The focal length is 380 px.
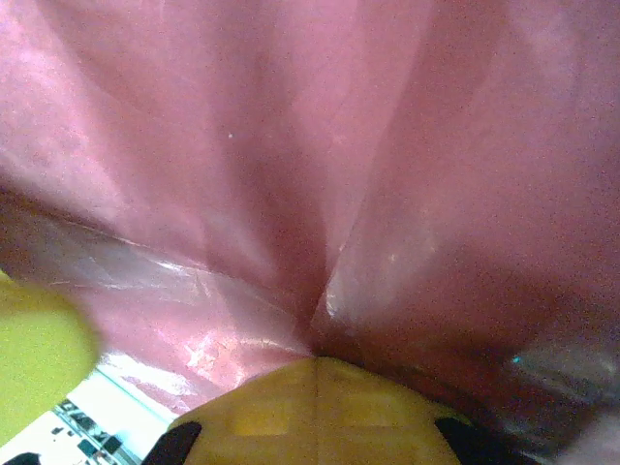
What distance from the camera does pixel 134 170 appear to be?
0.09 meters

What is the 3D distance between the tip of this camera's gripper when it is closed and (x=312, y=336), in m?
0.01

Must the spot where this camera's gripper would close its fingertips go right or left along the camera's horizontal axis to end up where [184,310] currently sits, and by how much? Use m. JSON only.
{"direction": "left", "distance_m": 0.042}

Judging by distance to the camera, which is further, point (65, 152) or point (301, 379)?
point (65, 152)

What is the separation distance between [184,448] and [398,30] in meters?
0.07

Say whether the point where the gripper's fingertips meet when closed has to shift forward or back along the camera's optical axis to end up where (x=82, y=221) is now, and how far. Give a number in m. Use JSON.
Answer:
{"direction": "forward", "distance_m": 0.023}

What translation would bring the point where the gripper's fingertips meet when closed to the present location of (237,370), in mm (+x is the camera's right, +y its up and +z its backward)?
(-26, -9, -30)

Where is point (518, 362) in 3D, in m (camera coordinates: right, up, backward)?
(0.036, -0.023, -0.065)

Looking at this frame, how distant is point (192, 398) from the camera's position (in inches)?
6.31

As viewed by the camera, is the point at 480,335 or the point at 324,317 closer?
the point at 480,335

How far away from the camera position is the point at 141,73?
7.2 centimetres

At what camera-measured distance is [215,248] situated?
0.10 m

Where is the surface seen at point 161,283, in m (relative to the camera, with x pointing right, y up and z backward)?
(-0.047, -0.016, -0.117)

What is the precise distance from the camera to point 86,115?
0.09m

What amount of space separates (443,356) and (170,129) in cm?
7.2

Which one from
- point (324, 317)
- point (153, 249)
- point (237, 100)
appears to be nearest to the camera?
point (237, 100)

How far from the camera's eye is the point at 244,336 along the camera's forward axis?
0.360 ft

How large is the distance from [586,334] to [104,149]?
107mm

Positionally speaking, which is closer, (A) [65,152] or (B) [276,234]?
(B) [276,234]

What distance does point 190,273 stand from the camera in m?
0.11

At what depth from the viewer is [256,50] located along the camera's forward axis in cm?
5.6

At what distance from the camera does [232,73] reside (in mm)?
61

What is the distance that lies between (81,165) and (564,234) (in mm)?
111

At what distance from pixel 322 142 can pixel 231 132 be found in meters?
0.02

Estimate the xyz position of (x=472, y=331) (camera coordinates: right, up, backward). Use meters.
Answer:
(0.028, -0.018, -0.067)

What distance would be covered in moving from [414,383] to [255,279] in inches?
1.72

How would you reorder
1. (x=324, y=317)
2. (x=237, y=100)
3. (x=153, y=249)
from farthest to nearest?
(x=153, y=249)
(x=324, y=317)
(x=237, y=100)
